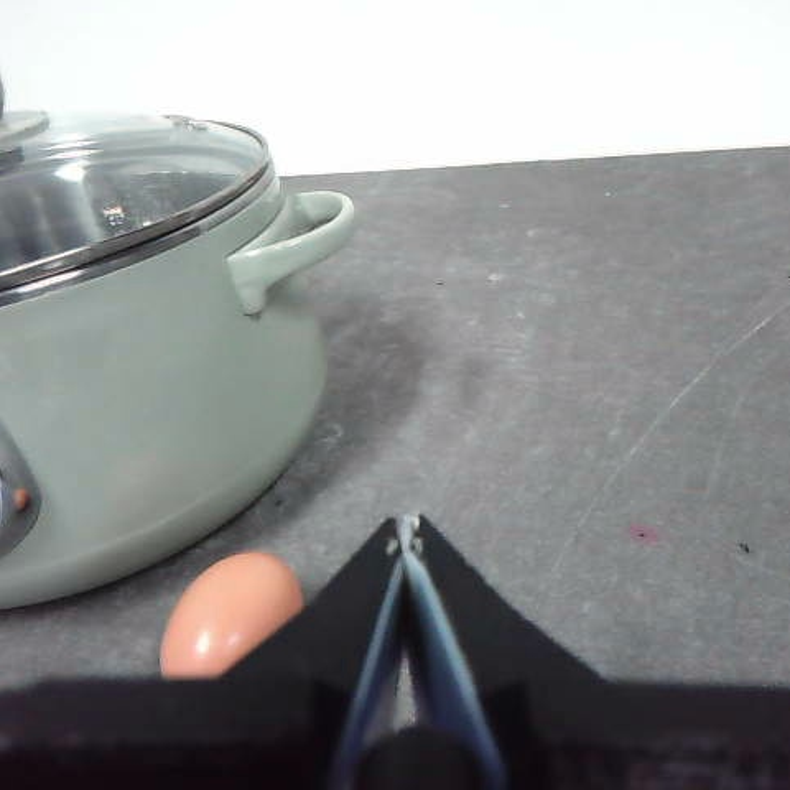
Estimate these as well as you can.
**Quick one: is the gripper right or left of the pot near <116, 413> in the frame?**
Right

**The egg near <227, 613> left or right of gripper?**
Left

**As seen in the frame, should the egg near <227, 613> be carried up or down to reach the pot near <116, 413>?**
Up

